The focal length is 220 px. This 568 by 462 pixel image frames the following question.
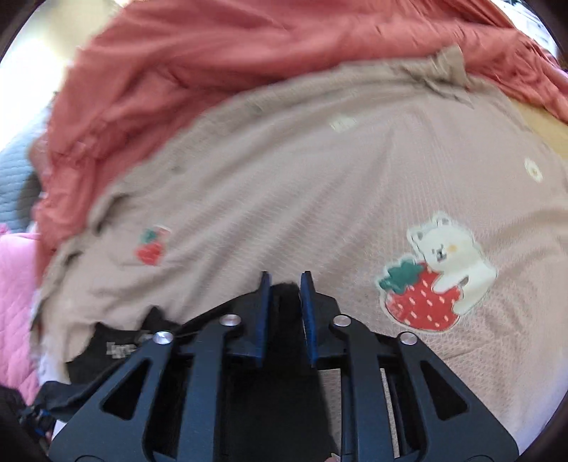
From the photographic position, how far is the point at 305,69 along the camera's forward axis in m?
0.275

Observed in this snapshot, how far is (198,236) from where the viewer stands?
21.6 centimetres

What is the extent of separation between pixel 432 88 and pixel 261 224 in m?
0.345

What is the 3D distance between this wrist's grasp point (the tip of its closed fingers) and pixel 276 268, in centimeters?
4.5

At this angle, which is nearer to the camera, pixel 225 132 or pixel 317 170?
pixel 317 170

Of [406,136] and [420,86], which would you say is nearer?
[406,136]

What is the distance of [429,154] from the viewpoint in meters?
0.178

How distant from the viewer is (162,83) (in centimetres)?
28.8

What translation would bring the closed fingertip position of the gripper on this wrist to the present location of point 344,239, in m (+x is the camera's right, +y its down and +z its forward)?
(0.047, -0.027, 0.037)

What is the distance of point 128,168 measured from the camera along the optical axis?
31.5cm

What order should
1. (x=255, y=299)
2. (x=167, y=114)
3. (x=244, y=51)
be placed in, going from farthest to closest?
(x=167, y=114) → (x=244, y=51) → (x=255, y=299)

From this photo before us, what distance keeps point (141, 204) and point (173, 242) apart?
14.0 cm

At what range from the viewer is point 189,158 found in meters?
0.302

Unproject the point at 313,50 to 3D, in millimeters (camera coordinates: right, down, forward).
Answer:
(46, -269, 253)

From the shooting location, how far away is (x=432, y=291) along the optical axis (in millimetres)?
121

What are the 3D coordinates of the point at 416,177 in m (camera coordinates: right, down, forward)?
(0.122, -0.045, 0.170)

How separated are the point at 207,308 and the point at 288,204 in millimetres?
120

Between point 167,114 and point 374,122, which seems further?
point 167,114

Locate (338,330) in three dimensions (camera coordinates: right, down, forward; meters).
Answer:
(0.021, 0.040, 0.076)

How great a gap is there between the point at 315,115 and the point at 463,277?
24.6 cm

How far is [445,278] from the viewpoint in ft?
0.394

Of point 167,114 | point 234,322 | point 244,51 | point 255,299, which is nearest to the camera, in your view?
point 234,322

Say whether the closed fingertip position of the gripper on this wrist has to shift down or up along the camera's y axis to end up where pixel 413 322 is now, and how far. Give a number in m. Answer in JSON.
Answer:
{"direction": "down", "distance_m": 0.027}

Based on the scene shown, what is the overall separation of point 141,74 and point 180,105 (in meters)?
0.110

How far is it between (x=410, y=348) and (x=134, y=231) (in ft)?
1.091

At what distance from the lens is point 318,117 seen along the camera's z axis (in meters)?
0.257

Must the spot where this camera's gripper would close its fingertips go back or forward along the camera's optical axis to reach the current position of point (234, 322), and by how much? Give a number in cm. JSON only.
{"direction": "back", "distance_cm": 5.2}
